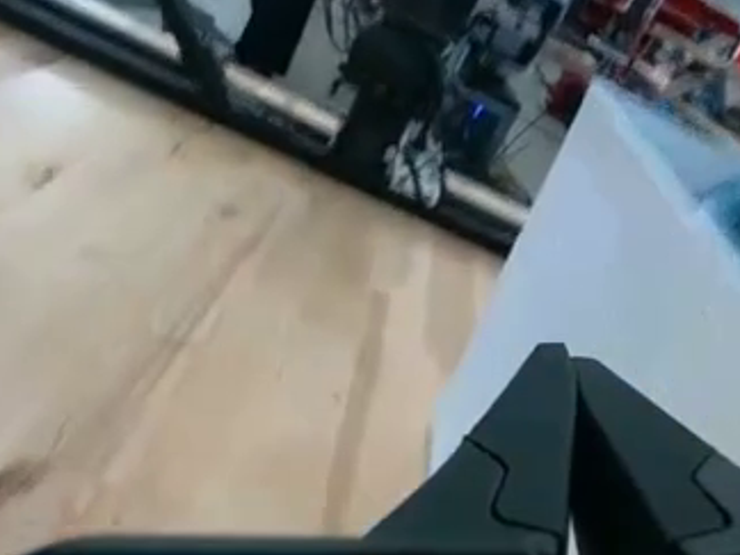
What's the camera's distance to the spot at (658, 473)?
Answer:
6.6 cm
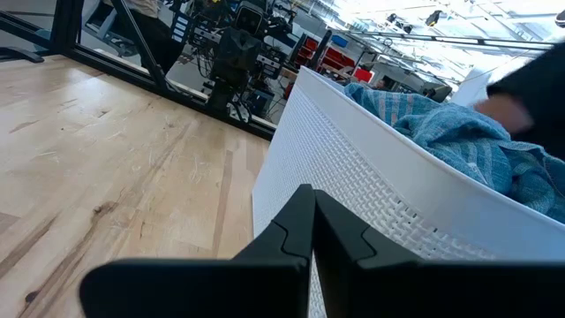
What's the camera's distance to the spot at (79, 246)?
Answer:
26.3 cm
